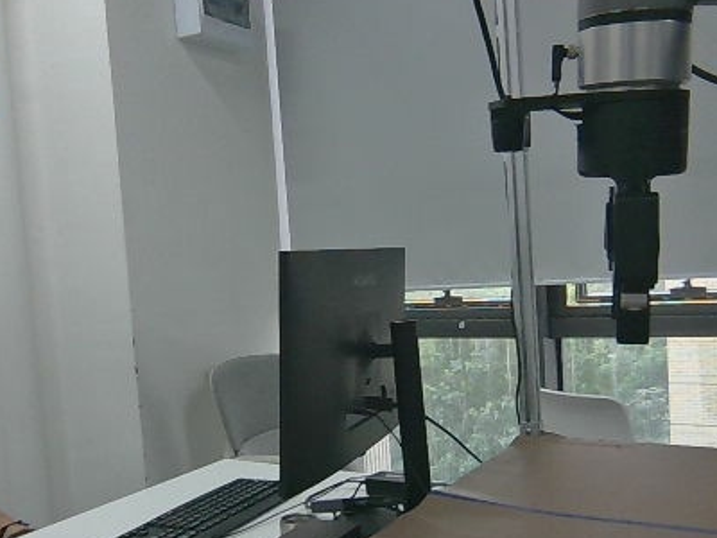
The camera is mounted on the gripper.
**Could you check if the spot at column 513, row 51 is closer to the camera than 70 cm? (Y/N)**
N.

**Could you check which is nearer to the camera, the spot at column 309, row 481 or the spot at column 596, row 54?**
The spot at column 596, row 54.

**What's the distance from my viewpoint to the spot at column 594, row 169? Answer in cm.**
58.3 cm.

